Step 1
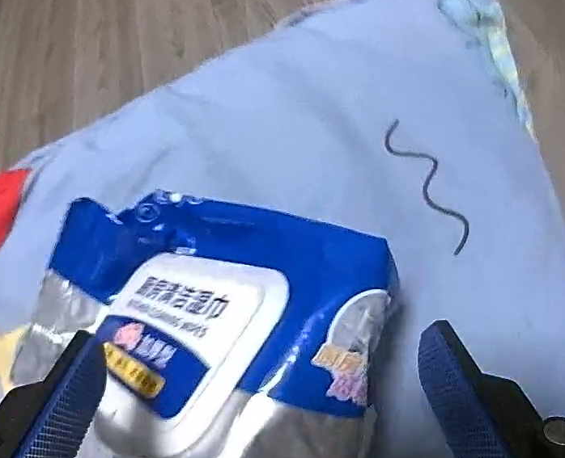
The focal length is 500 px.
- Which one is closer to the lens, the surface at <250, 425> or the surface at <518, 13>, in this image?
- It's the surface at <250, 425>.
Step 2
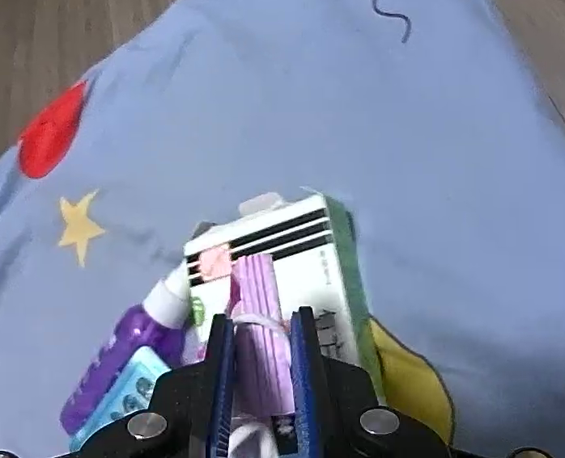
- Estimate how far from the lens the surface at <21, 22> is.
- Looks like 995 mm.
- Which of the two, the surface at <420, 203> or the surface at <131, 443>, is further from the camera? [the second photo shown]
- The surface at <420, 203> lies farther out.
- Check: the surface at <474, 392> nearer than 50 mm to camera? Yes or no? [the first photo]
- No.
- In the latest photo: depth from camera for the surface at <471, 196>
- It's roughly 186 mm from the lens.
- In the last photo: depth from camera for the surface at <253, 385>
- It's about 134 mm away.
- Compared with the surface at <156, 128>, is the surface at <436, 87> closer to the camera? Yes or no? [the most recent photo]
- Yes.
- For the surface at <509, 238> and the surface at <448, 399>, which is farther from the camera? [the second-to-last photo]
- That would be the surface at <509, 238>.
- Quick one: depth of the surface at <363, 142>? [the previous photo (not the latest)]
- Estimated at 188 mm.
